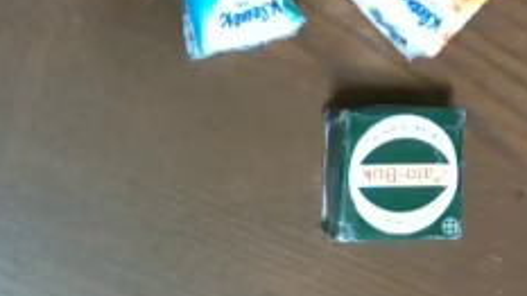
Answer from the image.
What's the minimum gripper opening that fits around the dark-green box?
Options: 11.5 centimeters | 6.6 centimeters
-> 6.6 centimeters
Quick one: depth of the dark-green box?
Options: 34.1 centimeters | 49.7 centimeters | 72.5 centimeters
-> 34.1 centimeters
